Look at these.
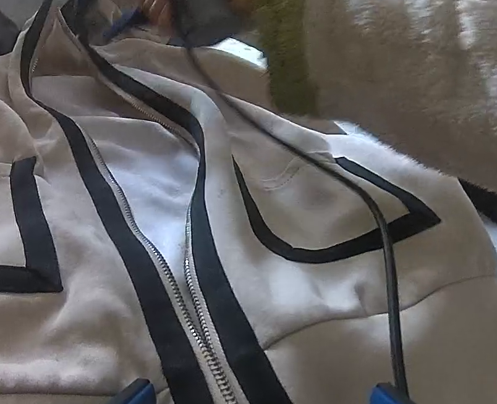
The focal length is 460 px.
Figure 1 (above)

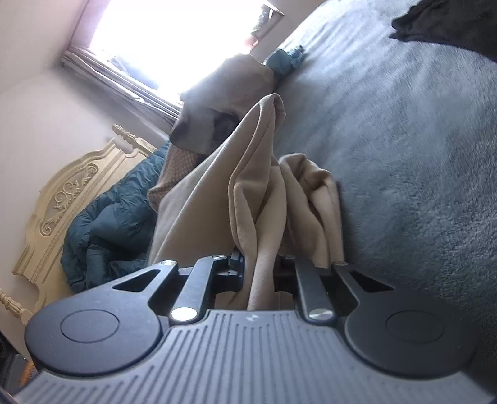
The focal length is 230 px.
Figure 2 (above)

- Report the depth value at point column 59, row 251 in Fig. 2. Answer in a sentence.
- The range from the camera to point column 59, row 251 in Fig. 2 is 1.03 meters.
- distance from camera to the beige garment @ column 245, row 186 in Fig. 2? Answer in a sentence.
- Measured from the camera, the beige garment @ column 245, row 186 in Fig. 2 is 0.12 meters away.
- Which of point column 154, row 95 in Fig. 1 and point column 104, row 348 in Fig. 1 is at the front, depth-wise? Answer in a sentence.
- The nearer to the camera, of point column 154, row 95 in Fig. 1 and point column 104, row 348 in Fig. 1, is point column 104, row 348 in Fig. 1.
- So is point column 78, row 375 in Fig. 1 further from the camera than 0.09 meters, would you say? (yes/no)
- yes
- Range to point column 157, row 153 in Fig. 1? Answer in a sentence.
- In camera coordinates, point column 157, row 153 in Fig. 1 has a depth of 0.32 meters.
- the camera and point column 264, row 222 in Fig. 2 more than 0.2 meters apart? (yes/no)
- no
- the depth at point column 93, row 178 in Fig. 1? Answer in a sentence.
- The estimated depth of point column 93, row 178 in Fig. 1 from the camera is 0.26 meters.
